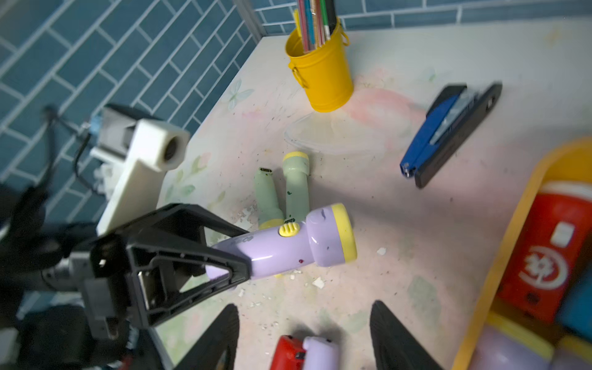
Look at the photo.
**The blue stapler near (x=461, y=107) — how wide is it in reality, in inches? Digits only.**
2.3

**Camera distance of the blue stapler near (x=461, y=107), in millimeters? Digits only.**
272

